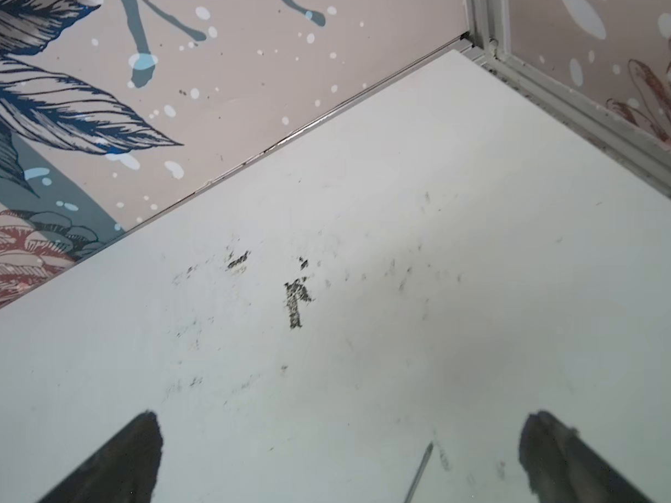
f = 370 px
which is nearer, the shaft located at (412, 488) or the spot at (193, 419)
the shaft located at (412, 488)

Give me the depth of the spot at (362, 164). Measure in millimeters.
397 mm

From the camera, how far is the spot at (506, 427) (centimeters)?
22.5 cm

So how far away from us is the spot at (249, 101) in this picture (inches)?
18.6 in

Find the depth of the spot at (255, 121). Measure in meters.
0.491 m

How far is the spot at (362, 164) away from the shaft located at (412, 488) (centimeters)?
27.7 cm

